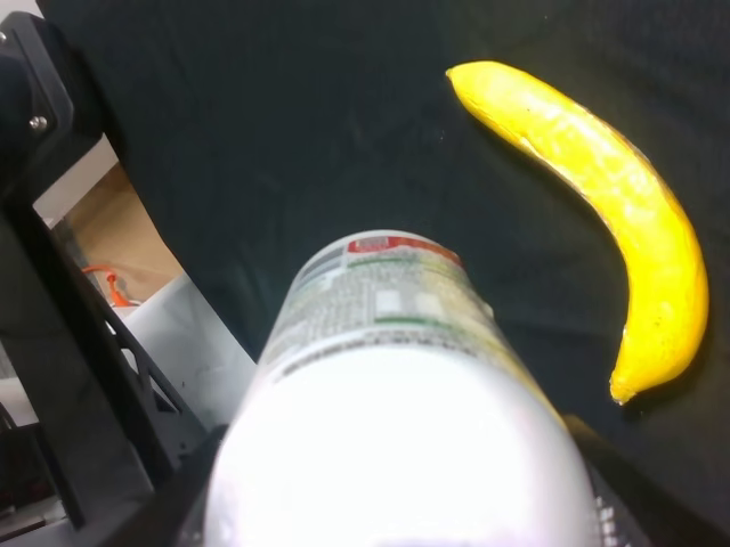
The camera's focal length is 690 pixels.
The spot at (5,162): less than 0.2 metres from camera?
no
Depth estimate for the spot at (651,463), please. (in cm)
33.4 centimetres
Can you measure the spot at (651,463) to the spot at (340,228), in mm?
203 millimetres
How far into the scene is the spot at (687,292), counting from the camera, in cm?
30.7 centimetres
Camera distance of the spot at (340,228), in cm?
40.3 centimetres
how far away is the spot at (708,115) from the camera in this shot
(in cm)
32.5 centimetres
